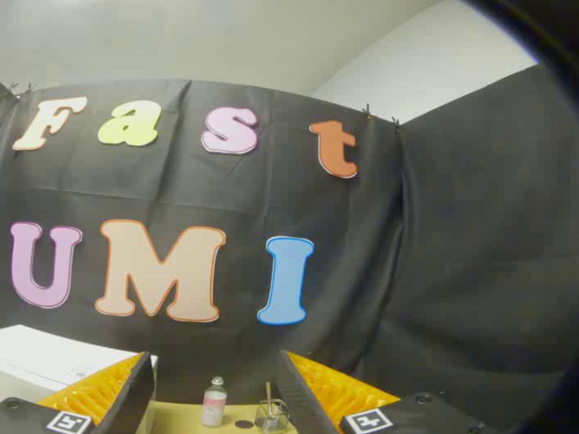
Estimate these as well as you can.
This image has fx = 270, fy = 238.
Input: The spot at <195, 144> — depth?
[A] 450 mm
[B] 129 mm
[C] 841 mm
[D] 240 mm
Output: [C] 841 mm
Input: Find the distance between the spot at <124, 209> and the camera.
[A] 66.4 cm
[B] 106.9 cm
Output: [A] 66.4 cm
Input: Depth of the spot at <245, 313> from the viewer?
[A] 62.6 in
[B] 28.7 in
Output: [B] 28.7 in
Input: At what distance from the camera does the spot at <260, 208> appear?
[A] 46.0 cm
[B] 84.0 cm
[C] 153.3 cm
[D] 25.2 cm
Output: [B] 84.0 cm
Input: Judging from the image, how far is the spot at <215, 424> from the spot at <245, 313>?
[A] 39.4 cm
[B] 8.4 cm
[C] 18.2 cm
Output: [A] 39.4 cm
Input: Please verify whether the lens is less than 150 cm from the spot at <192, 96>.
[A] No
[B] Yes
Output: [B] Yes
